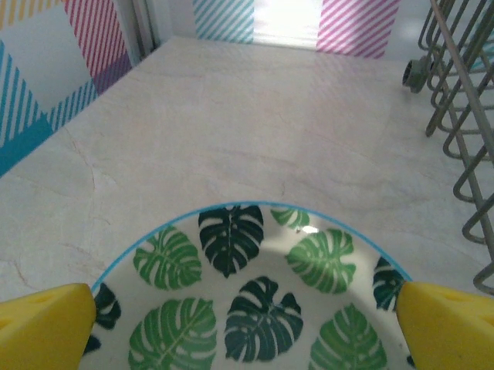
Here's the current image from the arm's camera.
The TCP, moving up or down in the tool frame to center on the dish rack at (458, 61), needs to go 6.0 cm up.
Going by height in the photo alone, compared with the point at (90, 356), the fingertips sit higher.
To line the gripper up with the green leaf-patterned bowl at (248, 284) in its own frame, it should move 0.2 cm to the right and 3.2 cm down.
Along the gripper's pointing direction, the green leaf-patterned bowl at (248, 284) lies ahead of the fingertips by 4.0 cm.
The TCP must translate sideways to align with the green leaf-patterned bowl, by 0.2 cm to the right.
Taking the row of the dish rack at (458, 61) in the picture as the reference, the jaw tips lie below it.
